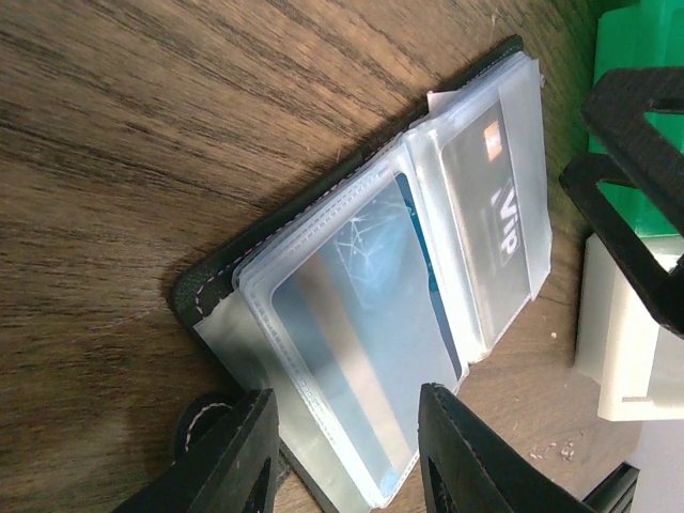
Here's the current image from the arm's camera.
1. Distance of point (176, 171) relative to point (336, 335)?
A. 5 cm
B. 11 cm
A.
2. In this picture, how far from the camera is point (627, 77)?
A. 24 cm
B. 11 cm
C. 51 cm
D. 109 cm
B.
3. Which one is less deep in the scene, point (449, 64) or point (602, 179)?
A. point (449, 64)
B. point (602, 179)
A.
